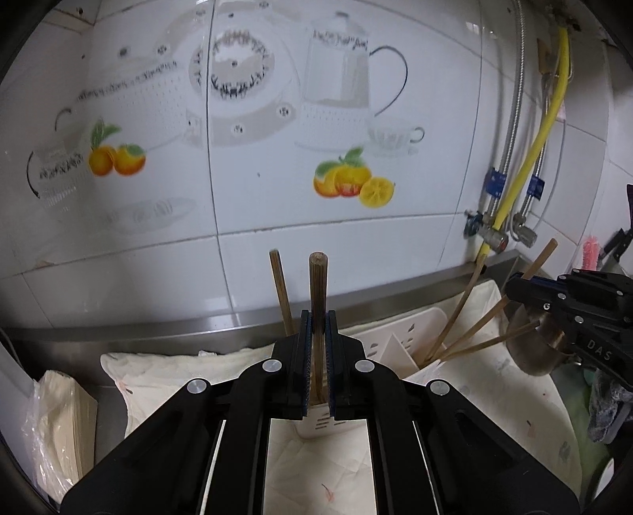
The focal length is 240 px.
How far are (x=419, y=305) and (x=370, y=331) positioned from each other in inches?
6.88

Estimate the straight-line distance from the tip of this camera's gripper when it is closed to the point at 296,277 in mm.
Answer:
164

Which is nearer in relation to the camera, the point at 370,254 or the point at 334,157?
the point at 334,157

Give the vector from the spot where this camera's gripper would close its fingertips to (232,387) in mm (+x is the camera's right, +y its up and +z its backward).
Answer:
(-28, -8, 63)

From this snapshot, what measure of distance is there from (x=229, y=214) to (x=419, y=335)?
27.1 centimetres

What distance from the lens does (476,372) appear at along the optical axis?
1.070 ft

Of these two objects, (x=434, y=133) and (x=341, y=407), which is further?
(x=434, y=133)

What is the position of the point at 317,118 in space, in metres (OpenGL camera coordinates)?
(-0.001, 0.126, -0.198)

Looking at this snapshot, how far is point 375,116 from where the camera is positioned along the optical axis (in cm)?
21.3

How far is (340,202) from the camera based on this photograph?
0.840ft

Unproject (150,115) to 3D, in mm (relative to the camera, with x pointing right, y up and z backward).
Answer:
(-142, 118, -144)

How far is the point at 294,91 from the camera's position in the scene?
177 mm

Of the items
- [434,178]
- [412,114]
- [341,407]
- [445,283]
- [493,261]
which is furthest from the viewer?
[493,261]

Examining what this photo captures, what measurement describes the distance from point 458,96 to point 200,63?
0.289 meters

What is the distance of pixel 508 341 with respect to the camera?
1.174 ft

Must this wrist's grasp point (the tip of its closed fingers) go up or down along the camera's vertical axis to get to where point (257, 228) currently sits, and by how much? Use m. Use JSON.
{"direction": "up", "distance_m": 0.062}

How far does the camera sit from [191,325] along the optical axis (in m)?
0.261

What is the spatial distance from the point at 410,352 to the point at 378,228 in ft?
0.596

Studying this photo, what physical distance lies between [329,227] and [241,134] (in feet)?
0.446

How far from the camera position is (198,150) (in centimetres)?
17.9

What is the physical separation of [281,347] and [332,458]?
25.7cm

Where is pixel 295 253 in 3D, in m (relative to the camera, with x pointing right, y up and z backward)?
(-0.026, 0.003, -0.273)

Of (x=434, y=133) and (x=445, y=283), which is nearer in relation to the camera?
(x=434, y=133)

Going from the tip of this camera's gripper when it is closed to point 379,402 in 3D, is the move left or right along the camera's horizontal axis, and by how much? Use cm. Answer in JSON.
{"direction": "right", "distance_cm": 1.8}

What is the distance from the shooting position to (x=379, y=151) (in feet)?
0.776

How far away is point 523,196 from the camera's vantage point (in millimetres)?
336

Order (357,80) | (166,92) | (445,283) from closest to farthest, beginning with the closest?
(166,92), (357,80), (445,283)
